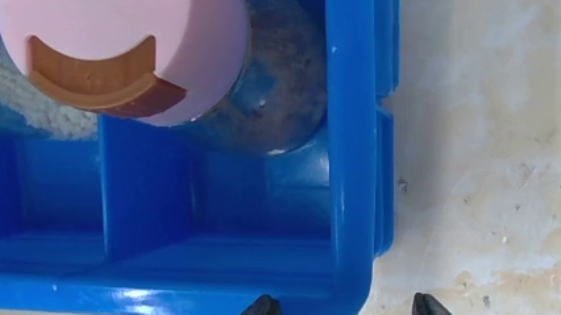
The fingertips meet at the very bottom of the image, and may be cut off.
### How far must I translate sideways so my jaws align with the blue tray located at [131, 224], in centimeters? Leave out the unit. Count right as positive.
-7.5

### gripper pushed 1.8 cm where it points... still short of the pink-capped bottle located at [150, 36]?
Yes.

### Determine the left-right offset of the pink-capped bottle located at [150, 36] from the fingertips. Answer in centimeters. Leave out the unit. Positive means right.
-4.1

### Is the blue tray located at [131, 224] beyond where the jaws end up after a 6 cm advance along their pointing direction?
No.

